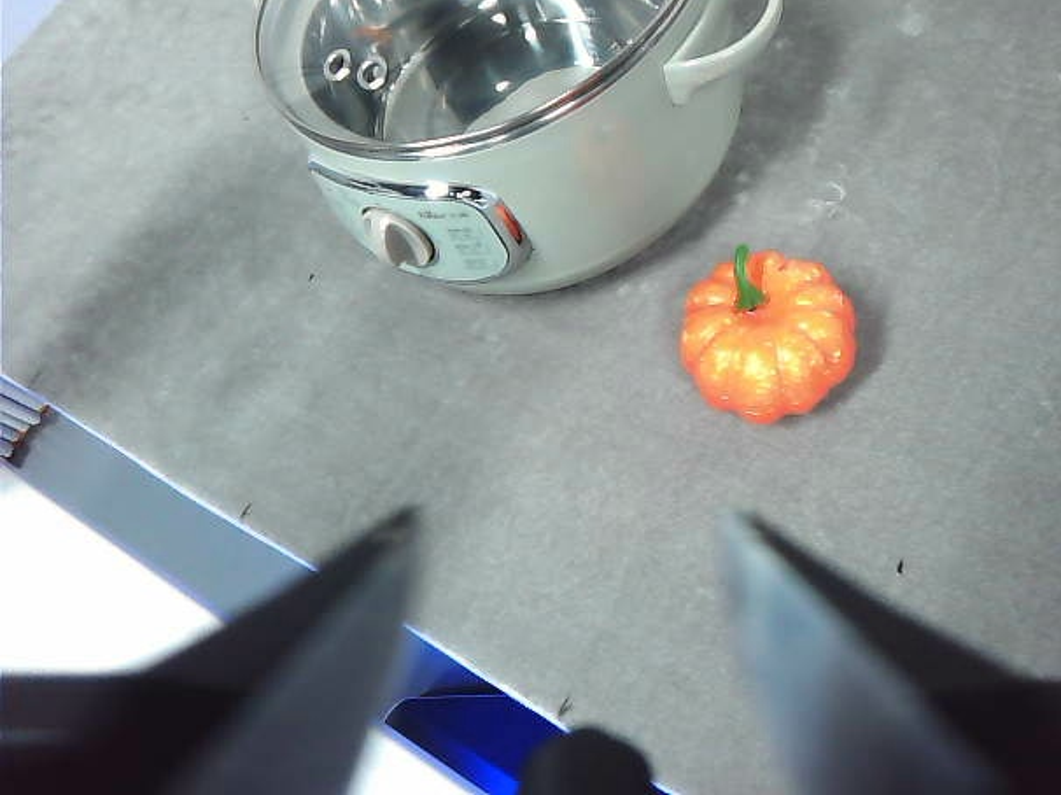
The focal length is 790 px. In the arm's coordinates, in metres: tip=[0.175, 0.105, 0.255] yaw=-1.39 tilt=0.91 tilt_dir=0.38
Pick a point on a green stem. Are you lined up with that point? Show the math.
Green stem: at (753, 296)
Where the gripper would land, going straight down: (702, 710)
Gap right in the image ~ 0.041 m
Gap up in the image ~ 0.167 m
Image right, in the arm's axes = (cos(yaw), sin(yaw)) = (cos(-1.39), sin(-1.39)) = (0.180, -0.984)
Image up, in the arm's axes = (-sin(yaw), cos(yaw)) = (0.984, 0.180)
Move = gap right * image right + gap up * image up = 0.041 * (0.180, -0.984) + 0.167 * (0.984, 0.180) = (0.172, -0.010) m
New position = tip + move = (0.175, 0.105) + (0.172, -0.010) = (0.347, 0.095) m
Length of the move = sqrt(0.172**2 + (-0.010)**2) = 0.172 m
Lined up (within 0.02 m)? 0.172 >= 0.02, so no
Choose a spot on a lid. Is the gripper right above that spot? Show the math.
Lid: at (394, 55)
Where the gripper would land, going straight down: (702, 710)
Gap right in the image ~ -0.161 m
Gap up in the image ~ 0.376 m
Image right, in the arm's axes = (cos(yaw), sin(yaw)) = (cos(-1.39), sin(-1.39)) = (0.180, -0.984)
Image up, in the arm's axes = (-sin(yaw), cos(yaw)) = (0.984, 0.180)
Move = gap right * image right + gap up * image up = -0.161 * (0.180, -0.984) + 0.376 * (0.984, 0.180) = (0.341, 0.226) m
New position = tip + move = (0.175, 0.105) + (0.341, 0.226) = (0.516, 0.331) m
Length of the move = sqrt(0.341**2 + 0.226**2) = 0.409 m
Lined up (within 0.02 m)? 0.409 >= 0.02, so no
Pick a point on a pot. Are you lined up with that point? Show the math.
Pot: at (585, 142)
Where the gripper would land, going straight down: (702, 710)
Gap right in the image ~ -0.027 m
Gap up in the image ~ 0.221 m
Image right, in the arm's axes = (cos(yaw), sin(yaw)) = (cos(-1.39), sin(-1.39)) = (0.180, -0.984)
Image up, in the arm's axes = (-sin(yaw), cos(yaw)) = (0.984, 0.180)
Move = gap right * image right + gap up * image up = -0.027 * (0.180, -0.984) + 0.221 * (0.984, 0.180) = (0.213, 0.066) m
New position = tip + move = (0.175, 0.105) + (0.213, 0.066) = (0.388, 0.171) m
Length of the move = sqrt(0.213**2 + 0.066**2) = 0.223 m
Lined up (within 0.02 m)? 0.223 >= 0.02, so no
